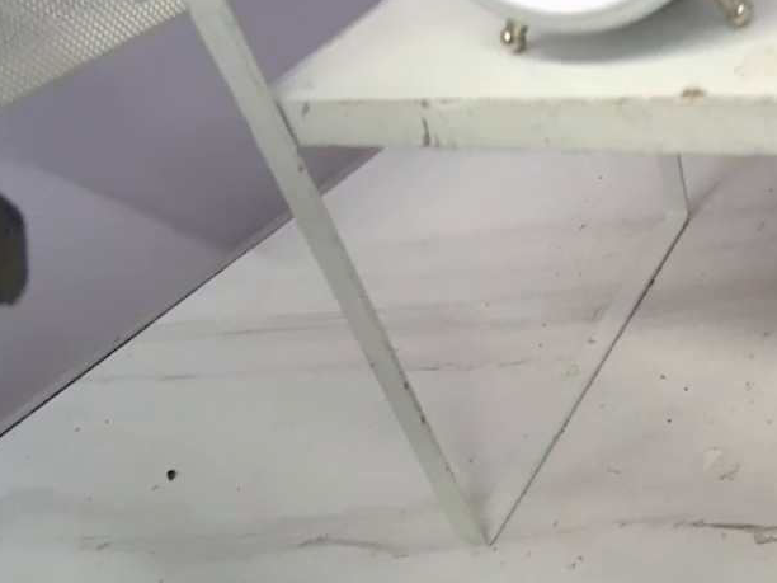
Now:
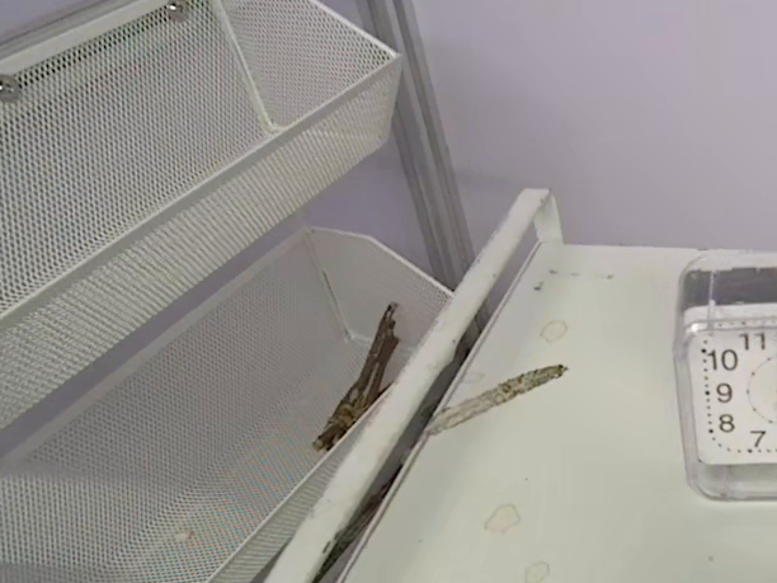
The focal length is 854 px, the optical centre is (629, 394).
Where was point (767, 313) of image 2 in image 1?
out of view
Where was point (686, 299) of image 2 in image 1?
out of view
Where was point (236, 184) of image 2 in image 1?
out of view
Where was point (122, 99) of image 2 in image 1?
out of view
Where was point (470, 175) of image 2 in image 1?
out of view
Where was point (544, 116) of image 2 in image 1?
out of view
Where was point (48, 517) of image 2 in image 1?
out of view
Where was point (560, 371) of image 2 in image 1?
out of view
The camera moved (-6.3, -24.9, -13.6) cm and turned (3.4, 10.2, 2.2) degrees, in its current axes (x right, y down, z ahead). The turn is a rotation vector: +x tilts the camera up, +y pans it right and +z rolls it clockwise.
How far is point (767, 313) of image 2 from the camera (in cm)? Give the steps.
Same point in image 1: out of view, so can't triangulate
Estimated depth: about 21.3 cm
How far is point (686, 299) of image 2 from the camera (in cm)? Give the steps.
Same point in image 1: out of view, so can't triangulate
Estimated depth: about 22.1 cm
